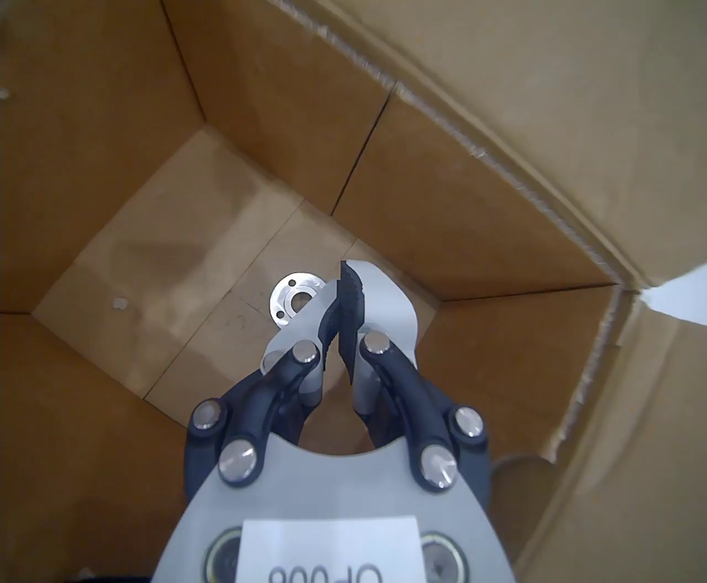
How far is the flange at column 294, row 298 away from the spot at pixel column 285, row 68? about 16.9 centimetres
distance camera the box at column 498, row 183 about 11.7 centimetres
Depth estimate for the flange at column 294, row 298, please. about 24.3 centimetres
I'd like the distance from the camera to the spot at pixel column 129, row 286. about 21.4 centimetres
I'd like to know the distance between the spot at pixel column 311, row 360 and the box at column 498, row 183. about 11.0 centimetres
